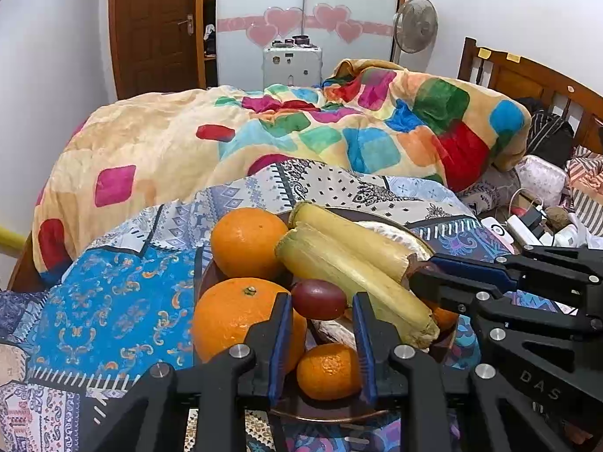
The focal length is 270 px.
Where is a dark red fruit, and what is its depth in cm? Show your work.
Pixel: (315, 298)
Opposite edges: (292, 297), (346, 302)
Size in the image = √((346 - 292)² + (302 - 297)²) = 54 px
Real size ≈ 2.5 cm
Depth = focal length × real size / size in the image = 270 × 2.5 / 54 = 12.5 cm
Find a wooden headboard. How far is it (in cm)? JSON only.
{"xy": [521, 78], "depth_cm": 91.5}
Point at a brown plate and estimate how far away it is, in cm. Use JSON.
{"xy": [296, 405], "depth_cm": 12.9}
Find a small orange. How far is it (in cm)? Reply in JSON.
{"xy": [327, 371], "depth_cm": 12.5}
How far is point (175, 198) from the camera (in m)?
0.38
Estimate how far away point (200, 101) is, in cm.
67.9
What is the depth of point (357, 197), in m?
0.38
